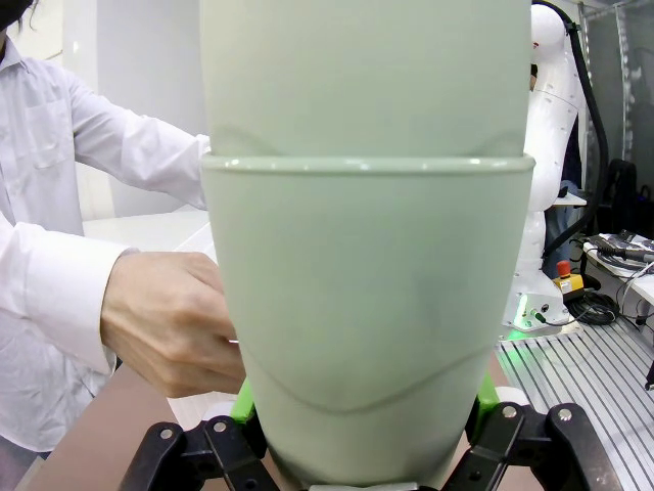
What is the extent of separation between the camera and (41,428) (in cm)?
45.4

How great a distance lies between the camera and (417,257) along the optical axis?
64 millimetres

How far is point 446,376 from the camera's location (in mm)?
78

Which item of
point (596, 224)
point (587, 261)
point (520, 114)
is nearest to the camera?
point (520, 114)

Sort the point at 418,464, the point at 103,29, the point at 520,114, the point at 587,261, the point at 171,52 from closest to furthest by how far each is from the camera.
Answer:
the point at 520,114 → the point at 418,464 → the point at 587,261 → the point at 103,29 → the point at 171,52

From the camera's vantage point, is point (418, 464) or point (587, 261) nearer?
point (418, 464)

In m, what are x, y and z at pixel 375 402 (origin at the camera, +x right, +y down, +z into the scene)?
(0.011, 0.034, 0.078)

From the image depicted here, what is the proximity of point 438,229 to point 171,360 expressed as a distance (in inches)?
7.30

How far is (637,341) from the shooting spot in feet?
2.166

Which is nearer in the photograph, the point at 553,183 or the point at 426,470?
the point at 426,470

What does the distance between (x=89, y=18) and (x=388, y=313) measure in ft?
7.238

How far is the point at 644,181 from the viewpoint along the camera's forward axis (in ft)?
8.331

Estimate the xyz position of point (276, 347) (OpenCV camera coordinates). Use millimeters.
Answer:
(-11, 21, 78)

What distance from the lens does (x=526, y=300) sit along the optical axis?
2.523 feet

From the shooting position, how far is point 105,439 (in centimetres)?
37.8

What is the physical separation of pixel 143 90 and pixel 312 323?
2.334 m

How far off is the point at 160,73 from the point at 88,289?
234.8cm

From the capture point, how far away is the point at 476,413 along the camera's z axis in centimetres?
10.1

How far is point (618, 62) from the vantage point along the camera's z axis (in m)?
2.576

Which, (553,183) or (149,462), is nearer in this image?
(149,462)

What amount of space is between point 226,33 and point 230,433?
9.9 cm

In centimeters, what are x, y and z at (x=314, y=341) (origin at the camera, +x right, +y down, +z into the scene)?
(-0.3, 1.8, 7.3)
